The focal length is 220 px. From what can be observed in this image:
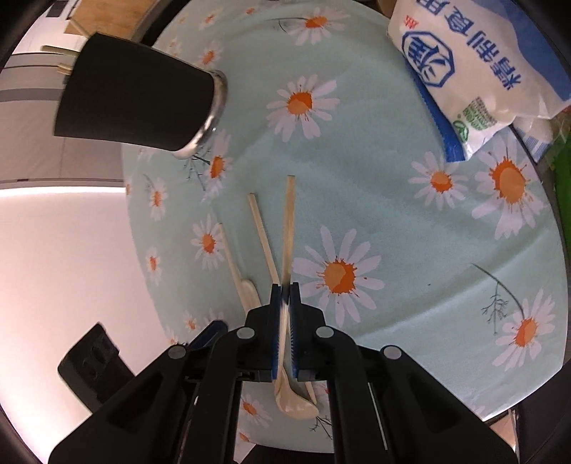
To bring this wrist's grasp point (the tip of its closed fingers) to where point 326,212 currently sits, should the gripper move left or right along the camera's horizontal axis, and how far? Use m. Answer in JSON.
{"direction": "right", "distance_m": 0.027}

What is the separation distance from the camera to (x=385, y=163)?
12.1cm

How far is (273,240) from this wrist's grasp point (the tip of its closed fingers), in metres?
0.053

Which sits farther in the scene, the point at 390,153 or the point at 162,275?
the point at 162,275

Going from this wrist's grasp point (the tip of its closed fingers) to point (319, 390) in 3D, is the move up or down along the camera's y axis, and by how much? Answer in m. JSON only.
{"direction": "down", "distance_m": 0.098}

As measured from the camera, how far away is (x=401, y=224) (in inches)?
4.71

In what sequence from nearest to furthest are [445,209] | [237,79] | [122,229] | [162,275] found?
[445,209] → [237,79] → [162,275] → [122,229]

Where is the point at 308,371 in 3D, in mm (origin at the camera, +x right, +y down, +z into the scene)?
(9, 48, 66)

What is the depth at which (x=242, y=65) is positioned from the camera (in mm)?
177

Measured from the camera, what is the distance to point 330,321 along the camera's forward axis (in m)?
0.148

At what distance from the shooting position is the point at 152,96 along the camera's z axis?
0.136m

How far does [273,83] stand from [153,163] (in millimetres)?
226

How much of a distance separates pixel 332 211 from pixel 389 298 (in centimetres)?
6.9

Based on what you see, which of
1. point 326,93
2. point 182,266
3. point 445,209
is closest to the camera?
point 445,209

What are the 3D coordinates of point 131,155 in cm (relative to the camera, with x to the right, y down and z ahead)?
(-30.3, -16.1, 33.8)

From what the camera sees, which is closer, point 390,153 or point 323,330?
point 323,330

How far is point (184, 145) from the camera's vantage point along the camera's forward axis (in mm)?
212

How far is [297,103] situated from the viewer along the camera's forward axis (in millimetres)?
149

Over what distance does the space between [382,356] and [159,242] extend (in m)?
0.296

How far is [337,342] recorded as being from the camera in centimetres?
7.3

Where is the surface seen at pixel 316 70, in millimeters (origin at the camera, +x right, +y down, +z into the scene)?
(26, -133, 137)

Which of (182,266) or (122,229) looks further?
(122,229)

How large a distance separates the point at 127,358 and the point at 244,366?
1.423 meters

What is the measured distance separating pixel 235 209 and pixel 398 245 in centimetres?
13.4

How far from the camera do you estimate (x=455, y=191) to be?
9.9 centimetres

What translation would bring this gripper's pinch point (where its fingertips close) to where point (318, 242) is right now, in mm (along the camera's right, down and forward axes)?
(23, -33, 21)

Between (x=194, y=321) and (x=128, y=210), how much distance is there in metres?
0.268
